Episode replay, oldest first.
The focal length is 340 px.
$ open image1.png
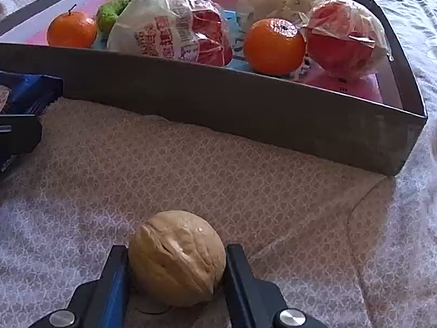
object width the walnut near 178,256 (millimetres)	31
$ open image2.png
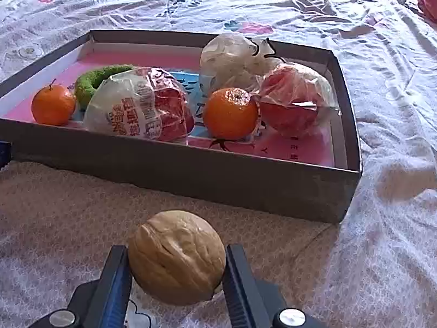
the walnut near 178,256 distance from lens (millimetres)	100
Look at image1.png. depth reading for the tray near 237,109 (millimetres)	163
